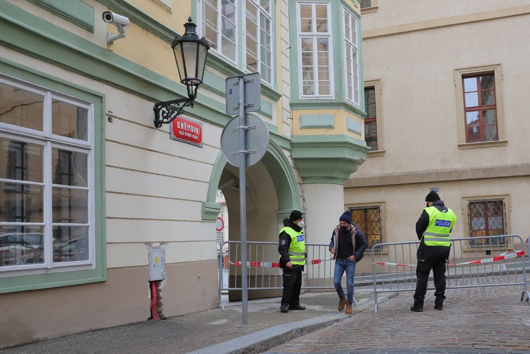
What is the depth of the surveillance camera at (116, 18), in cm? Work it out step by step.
Edge pixels: (102, 15), (130, 22)
True size ≈ 33.4 cm
Size in pixels = sqrt((130 - 102)^2 + (22 - 15)^2) = 29 px
Focal length ≈ 610 px
Distance from the camera = focal length * true size / size in pixels = 610 * 33.4 / 29 = 702.6 cm
